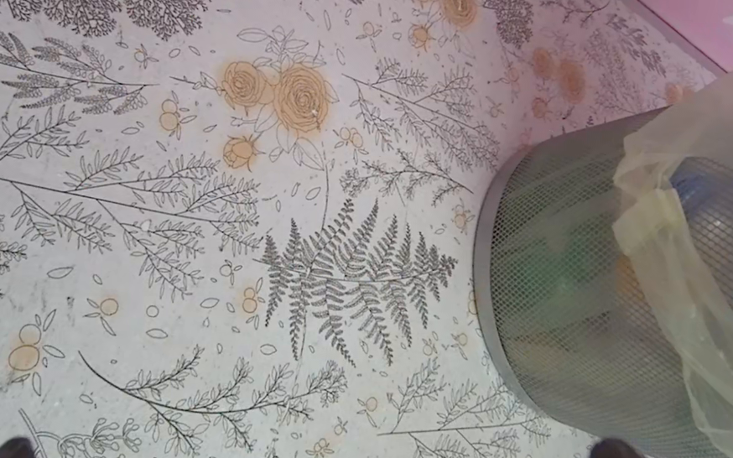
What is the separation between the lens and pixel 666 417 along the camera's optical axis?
339mm

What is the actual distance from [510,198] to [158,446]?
26.7cm

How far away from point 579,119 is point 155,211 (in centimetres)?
37.6

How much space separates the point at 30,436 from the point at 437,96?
1.025ft

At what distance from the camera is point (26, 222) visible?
26.1 centimetres

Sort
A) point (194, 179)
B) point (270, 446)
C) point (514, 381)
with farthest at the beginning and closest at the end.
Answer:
point (514, 381)
point (270, 446)
point (194, 179)

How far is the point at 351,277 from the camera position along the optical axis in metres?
0.366

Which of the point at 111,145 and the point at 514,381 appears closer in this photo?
the point at 111,145

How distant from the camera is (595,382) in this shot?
36.9 cm

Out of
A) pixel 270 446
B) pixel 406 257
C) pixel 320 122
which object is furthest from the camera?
pixel 406 257

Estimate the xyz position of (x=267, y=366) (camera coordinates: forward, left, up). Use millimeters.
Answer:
(333, 58, -72)

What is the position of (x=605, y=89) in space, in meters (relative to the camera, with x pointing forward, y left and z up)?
(0.533, -0.222, 0.125)

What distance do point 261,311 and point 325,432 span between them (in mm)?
80

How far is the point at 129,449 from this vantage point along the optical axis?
290 millimetres

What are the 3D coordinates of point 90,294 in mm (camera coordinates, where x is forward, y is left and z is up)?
(278, 138, -30)

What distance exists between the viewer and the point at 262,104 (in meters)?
0.332

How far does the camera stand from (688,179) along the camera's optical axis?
11.30 inches

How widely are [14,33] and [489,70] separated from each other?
33.2 cm

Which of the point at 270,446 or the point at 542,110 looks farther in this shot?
the point at 542,110

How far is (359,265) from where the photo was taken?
370 mm

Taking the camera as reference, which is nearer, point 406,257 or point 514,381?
point 406,257

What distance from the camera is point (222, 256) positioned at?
1.042 feet

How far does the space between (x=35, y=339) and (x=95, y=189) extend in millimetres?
70
